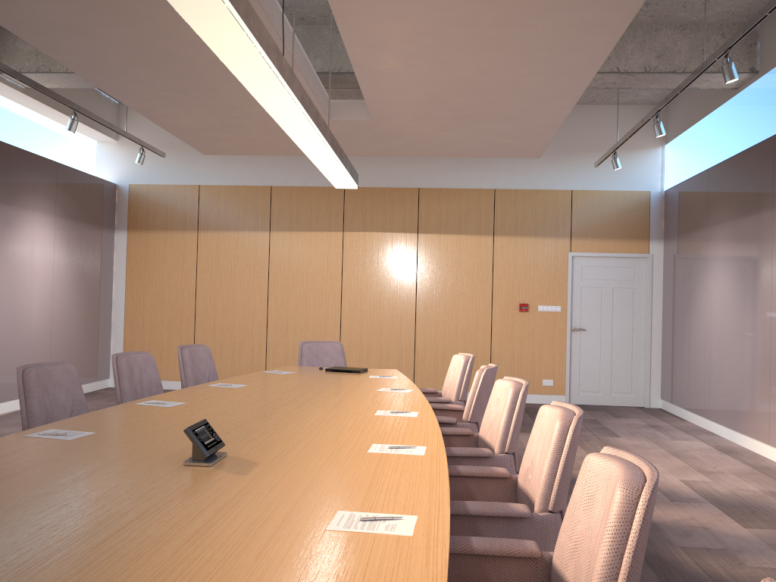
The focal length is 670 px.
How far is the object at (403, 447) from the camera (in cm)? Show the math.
Endpoints: (388, 447), (417, 447)
True size: about 11.9 cm
Size in the image = 417 - 388 = 29 px
Distance = focal length * true size / size in the image = 670 * 11.9 / 29 = 274.9 cm
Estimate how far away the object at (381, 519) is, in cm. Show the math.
Endpoints: (359, 519), (402, 517)
True size: about 12.1 cm
Size in the image = sqrt((402 - 359)^2 + (519 - 517)^2) = 43 px
Distance = focal length * true size / size in the image = 670 * 12.1 / 43 = 188.5 cm
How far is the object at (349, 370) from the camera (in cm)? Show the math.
Endpoints: (325, 368), (367, 370)
True size: about 38.0 cm
Size in the image = sqrt((367 - 325)^2 + (370 - 368)^2) = 42 px
Distance = focal length * true size / size in the image = 670 * 38.0 / 42 = 606.2 cm
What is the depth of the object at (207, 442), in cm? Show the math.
Endpoints: (204, 419), (204, 466)
True size: about 17.8 cm
Size in the image = 466 - 419 = 47 px
Distance = focal length * true size / size in the image = 670 * 17.8 / 47 = 253.7 cm
